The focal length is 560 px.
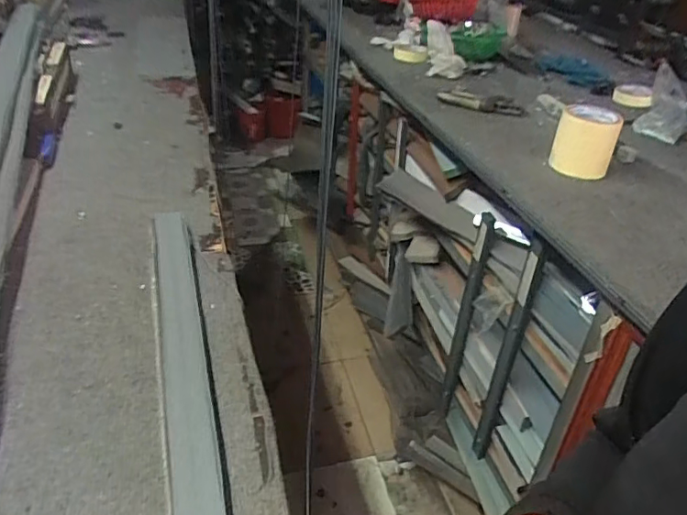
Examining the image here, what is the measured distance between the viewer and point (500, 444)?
1066 millimetres

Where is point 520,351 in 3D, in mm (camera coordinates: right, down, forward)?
(305, 162, 951)

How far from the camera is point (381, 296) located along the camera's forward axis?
6.311 ft

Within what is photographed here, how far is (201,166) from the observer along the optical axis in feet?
3.221

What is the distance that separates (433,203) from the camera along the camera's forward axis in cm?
115.0

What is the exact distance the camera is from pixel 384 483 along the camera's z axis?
1.572 m

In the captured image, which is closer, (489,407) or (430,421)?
(489,407)

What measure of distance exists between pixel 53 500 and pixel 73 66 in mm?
1006

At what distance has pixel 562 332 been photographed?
2.826 ft

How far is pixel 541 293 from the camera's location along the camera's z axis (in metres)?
0.879

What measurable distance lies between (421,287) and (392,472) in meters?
0.601

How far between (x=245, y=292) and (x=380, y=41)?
1006 mm

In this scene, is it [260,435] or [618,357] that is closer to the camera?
[260,435]

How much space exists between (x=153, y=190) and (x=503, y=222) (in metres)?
0.603

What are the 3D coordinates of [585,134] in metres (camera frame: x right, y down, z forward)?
(0.389, -0.198, 0.882)

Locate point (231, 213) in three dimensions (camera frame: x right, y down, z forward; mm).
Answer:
(-482, -192, 2444)

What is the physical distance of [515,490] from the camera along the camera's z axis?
103.2 centimetres

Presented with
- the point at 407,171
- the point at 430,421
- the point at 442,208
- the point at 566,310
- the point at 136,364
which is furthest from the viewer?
the point at 430,421

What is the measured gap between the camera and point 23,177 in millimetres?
813

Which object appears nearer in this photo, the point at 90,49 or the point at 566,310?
the point at 566,310

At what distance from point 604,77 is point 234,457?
51.41 inches

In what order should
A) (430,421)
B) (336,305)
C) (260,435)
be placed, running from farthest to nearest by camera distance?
(336,305) > (430,421) > (260,435)

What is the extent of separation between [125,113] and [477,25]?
0.967 metres
